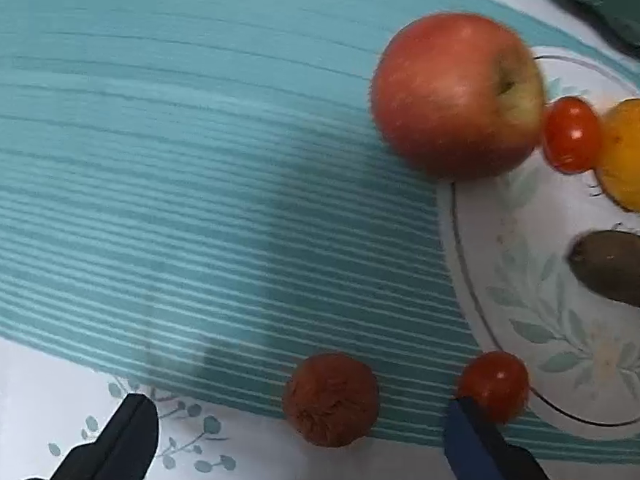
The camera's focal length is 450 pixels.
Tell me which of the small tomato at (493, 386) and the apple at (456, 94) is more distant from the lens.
The small tomato.
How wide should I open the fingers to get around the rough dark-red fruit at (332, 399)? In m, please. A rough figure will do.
0.03 m.
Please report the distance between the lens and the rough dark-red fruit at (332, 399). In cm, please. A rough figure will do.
14 cm.
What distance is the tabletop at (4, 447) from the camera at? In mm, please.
148 mm.
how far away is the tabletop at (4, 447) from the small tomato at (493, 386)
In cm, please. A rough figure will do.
19 cm.
